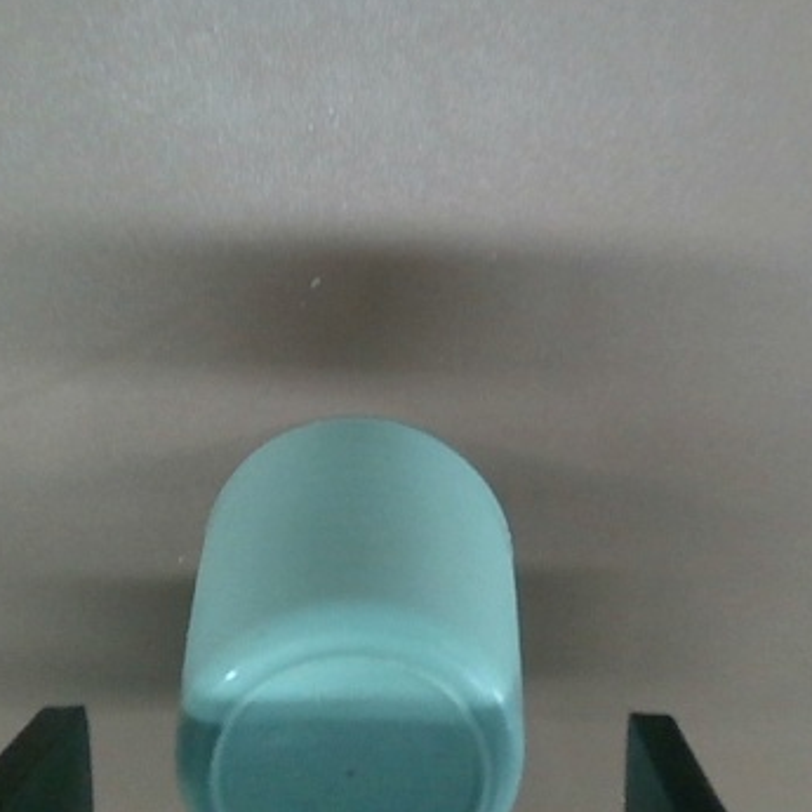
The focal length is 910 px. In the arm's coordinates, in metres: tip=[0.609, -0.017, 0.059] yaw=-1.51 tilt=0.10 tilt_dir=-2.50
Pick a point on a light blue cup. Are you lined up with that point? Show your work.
Light blue cup: at (351, 751)
Where the gripper would land: (367, 735)
Error right in the picture ≈ -0.002 m
Error up in the picture ≈ 0.010 m
Picture right, in the arm's axes = (cos(yaw), sin(yaw)) = (cos(-1.51), sin(-1.51)) = (0.061, -0.998)
Picture up, in the arm's axes = (-sin(yaw), cos(yaw)) = (0.998, 0.061)
Move = error right · picture right + error up · picture up = -0.002 · (0.061, -0.998) + 0.010 · (0.998, 0.061) = (0.010, 0.003) m
New position = tip + move = (0.609, -0.017) + (0.010, 0.003) = (0.619, -0.014) m
Length of the move = √(0.010² + 0.003²) = 0.010 m
Lined up (within 0.02 m)? 0.010 < 0.02, so yes
